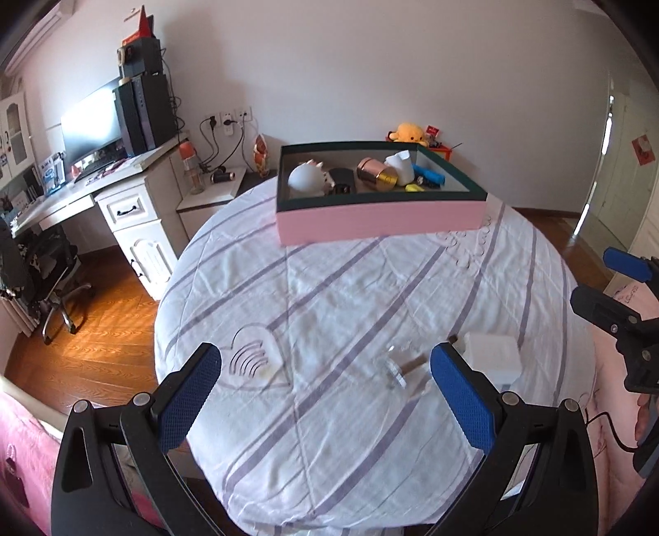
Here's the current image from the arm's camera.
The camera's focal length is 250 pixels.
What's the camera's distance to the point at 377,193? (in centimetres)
I'd say 27.2 cm.

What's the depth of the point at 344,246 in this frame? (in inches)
11.5 in or so.

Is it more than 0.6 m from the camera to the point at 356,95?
Yep.

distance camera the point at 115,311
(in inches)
43.8 in, roughly.

